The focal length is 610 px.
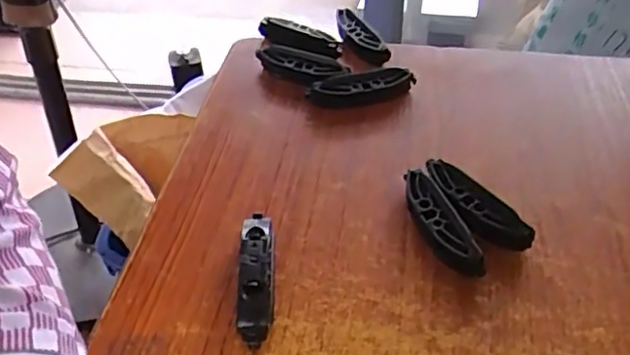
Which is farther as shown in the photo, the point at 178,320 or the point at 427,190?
the point at 427,190

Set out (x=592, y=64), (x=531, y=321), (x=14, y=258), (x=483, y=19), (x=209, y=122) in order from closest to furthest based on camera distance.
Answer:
(x=14, y=258) < (x=531, y=321) < (x=209, y=122) < (x=592, y=64) < (x=483, y=19)

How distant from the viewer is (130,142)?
30.24 inches

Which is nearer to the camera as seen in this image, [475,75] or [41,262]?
[41,262]

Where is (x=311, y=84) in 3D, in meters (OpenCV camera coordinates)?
(-0.002, -0.068, 0.441)

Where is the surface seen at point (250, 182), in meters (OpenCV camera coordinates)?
(-0.041, 0.003, 0.383)

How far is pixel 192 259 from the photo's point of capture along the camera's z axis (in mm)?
348

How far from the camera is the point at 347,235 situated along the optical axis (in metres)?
0.352

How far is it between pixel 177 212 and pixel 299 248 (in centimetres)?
8.1

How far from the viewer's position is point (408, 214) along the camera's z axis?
364 millimetres

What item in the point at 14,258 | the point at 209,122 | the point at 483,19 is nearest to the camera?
the point at 14,258

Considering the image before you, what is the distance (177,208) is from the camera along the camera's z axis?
37.2cm

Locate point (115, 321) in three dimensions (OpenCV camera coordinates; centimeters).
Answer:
(-10.5, 7.5, 31.8)

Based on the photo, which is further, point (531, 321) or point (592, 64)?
point (592, 64)

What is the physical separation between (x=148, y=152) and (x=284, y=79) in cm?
36.9

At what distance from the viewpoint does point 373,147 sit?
0.409 m

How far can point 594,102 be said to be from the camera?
0.436m

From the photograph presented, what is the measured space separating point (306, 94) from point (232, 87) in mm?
59

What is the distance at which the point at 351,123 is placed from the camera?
0.437m

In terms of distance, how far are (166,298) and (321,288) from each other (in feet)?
0.278

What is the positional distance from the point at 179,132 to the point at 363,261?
18.79 inches

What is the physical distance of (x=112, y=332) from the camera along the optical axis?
0.314m

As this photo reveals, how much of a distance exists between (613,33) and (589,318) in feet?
2.390
